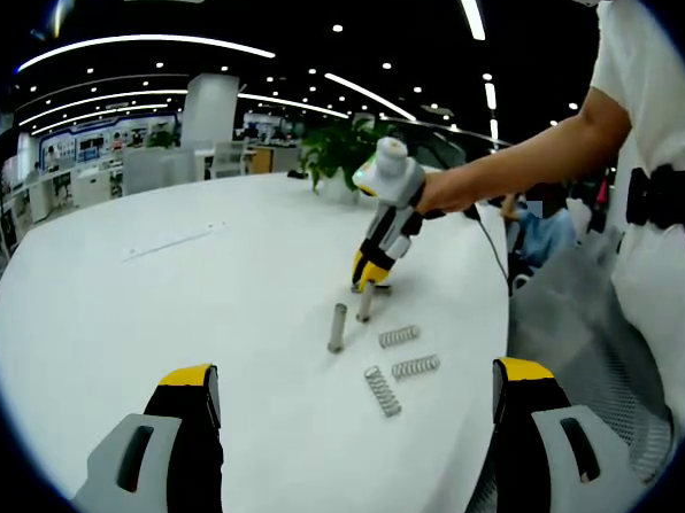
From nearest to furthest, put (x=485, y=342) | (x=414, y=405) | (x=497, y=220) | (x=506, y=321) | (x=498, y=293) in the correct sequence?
(x=414, y=405), (x=485, y=342), (x=506, y=321), (x=498, y=293), (x=497, y=220)

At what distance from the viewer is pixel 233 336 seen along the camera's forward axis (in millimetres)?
244

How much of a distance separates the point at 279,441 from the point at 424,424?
128mm

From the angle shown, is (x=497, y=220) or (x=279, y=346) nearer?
(x=279, y=346)

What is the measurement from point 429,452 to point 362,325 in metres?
0.17

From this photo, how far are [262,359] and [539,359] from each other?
1.176 ft

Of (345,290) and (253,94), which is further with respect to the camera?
(253,94)

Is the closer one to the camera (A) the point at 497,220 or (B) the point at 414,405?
(B) the point at 414,405

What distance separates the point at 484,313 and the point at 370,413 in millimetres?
263

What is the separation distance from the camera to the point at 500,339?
0.29m

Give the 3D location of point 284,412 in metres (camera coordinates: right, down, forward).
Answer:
(-0.051, 0.135, 0.175)

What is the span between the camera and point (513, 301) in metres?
0.39

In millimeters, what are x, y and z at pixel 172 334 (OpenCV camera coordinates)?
(-196, 90, 221)

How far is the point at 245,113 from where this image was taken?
198.89 inches

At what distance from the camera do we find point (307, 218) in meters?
0.63

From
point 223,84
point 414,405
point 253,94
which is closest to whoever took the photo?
point 414,405

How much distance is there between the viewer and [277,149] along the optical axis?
4196 mm

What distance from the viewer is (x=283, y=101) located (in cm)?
551.4

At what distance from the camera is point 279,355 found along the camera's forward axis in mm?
235

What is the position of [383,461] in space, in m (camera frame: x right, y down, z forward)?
(0.030, 0.164, 0.141)

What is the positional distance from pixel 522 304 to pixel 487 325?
11.5 cm

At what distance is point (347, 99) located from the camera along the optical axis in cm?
538.4

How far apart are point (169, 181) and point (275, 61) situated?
14.749 feet
